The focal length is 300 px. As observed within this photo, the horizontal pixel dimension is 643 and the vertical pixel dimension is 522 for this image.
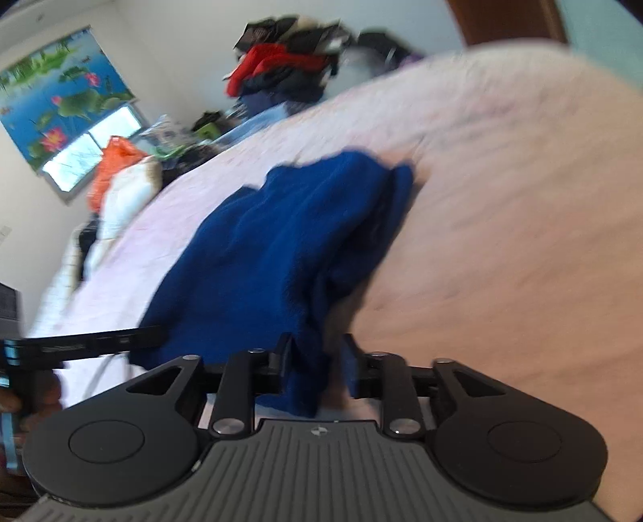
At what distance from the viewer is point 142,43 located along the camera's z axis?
2039mm

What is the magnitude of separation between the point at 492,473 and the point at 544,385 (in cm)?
9.3

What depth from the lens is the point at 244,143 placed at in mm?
751

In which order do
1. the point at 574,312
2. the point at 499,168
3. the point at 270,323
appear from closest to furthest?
the point at 574,312 < the point at 270,323 < the point at 499,168

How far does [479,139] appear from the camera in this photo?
24.1 cm

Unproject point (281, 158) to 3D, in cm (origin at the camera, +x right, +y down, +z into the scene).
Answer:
(-6.5, -19.6, 50.0)

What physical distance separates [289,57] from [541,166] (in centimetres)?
182.3

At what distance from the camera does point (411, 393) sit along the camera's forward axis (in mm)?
71

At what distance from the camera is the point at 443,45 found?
62.05 inches

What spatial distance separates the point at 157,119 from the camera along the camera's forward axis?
92.26 inches

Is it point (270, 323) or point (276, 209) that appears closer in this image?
point (270, 323)

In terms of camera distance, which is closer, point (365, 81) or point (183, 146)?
point (365, 81)

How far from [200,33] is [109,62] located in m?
0.939

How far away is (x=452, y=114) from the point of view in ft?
1.004

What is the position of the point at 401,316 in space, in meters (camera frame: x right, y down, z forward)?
(0.048, 0.027, 0.166)

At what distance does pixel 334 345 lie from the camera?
0.172 meters

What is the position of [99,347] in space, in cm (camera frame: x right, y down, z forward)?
(-15.7, 5.6, 16.8)

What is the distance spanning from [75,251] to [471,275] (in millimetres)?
1421

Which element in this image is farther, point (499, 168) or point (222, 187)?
point (222, 187)

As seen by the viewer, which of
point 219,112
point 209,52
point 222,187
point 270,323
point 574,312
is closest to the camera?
point 574,312

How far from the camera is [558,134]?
186 mm

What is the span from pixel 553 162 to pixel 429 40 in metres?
2.196

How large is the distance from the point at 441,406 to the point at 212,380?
0.231ft
